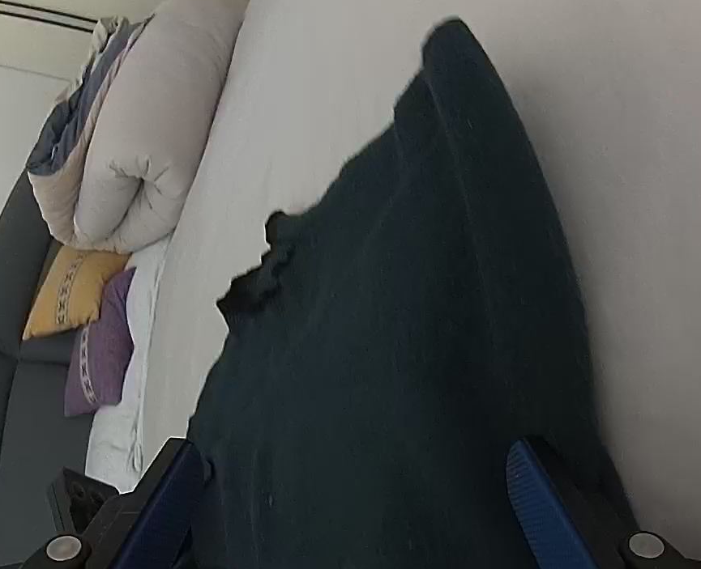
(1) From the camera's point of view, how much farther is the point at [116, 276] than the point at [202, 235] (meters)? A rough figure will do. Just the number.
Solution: 0.58
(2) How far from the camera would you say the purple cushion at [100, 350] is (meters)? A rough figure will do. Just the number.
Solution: 1.23
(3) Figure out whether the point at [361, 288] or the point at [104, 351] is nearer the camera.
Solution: point at [361, 288]
